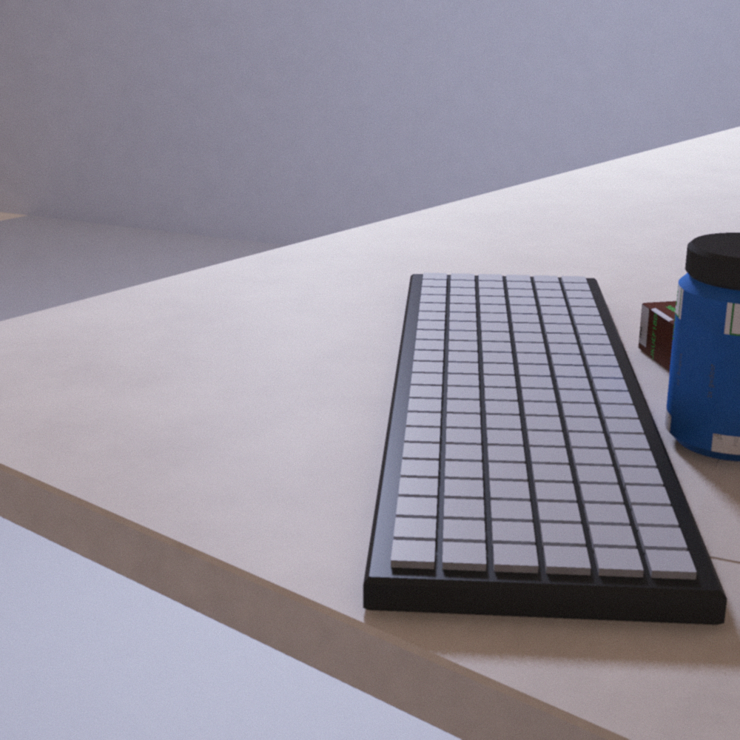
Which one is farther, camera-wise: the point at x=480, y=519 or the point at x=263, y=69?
point at x=263, y=69
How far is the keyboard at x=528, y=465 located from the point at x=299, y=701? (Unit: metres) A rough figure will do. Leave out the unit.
1.5
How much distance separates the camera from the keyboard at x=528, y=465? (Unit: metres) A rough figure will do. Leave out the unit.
0.5
